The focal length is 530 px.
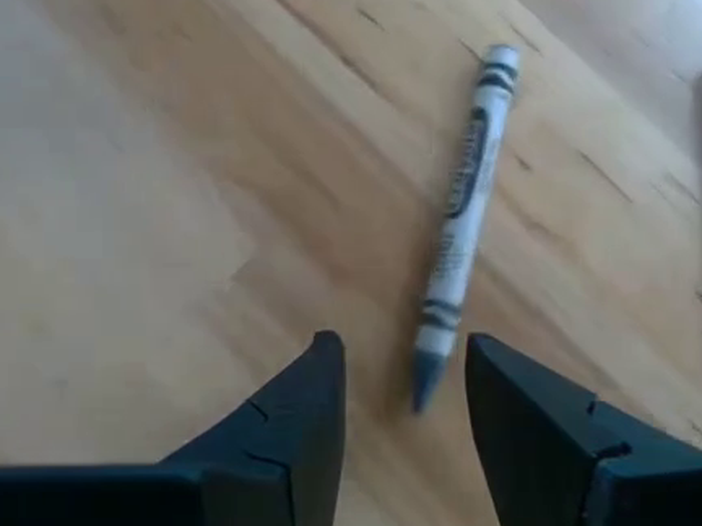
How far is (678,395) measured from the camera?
0.422 ft

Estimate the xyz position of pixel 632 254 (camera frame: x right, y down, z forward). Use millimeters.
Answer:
(72, -2, 132)

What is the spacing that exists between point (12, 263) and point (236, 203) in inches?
2.13

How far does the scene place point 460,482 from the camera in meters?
0.124

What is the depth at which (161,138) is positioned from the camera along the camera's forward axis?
130 millimetres

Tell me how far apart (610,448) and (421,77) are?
10.3cm

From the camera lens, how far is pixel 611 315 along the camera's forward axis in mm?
130

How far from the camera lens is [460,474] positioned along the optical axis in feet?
0.407

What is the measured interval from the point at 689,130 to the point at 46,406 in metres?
0.175

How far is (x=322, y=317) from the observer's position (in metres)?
0.127

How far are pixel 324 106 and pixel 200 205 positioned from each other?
0.039 meters

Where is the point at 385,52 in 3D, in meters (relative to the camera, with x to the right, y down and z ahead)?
(0.009, -0.054, 0.136)

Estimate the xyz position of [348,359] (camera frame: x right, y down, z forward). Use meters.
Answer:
(-0.001, 0.023, 0.126)

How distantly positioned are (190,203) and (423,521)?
94 mm

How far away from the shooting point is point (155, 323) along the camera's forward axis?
0.125 meters

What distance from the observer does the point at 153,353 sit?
0.408 ft

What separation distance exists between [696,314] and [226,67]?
0.135 m

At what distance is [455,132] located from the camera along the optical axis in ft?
0.440
